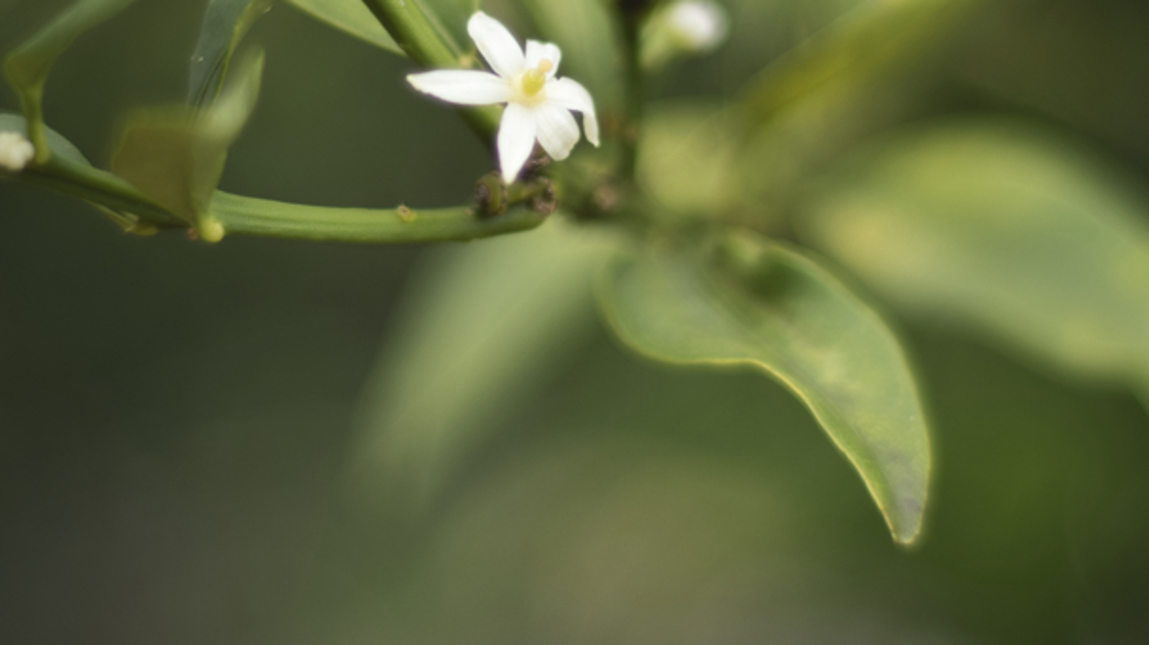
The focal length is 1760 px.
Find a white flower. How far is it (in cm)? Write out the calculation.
Location: (519, 95)
Endpoints: (413, 72), (597, 142)
Apparent size = √((597 − 413)² + (142 − 72)²) = 197 px
Real size ≈ 2.5 cm
Depth = focal length × real size / apparent size = 1760 × 2.5 / 197 = 22.3 cm
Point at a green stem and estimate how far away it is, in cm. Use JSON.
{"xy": [152, 214], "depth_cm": 20.9}
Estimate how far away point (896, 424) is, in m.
0.222
